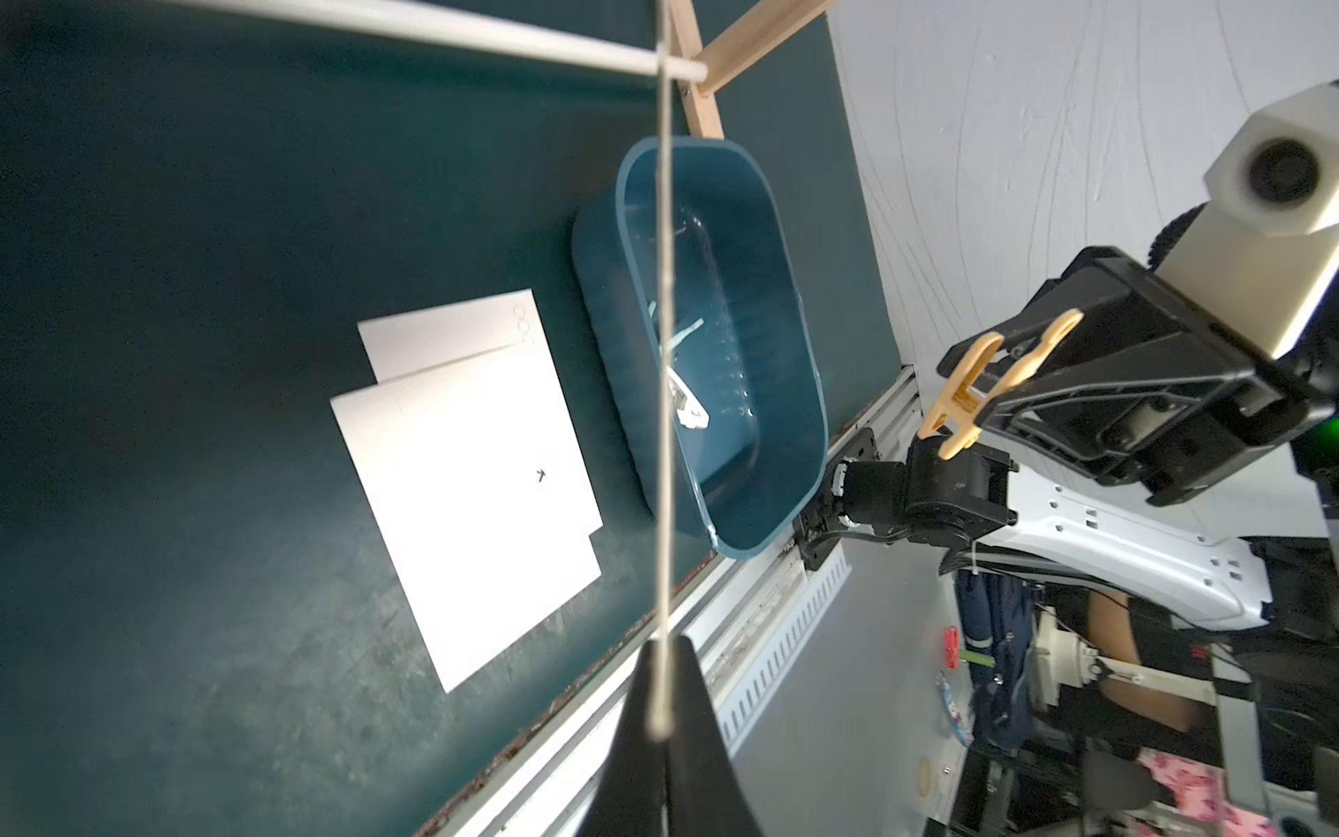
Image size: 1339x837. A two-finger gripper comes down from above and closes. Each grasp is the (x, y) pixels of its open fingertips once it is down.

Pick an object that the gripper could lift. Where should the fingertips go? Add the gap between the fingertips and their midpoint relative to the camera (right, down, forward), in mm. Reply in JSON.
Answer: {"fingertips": [[616, 435], [670, 400]], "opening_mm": 48, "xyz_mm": [-10, 6, 280]}

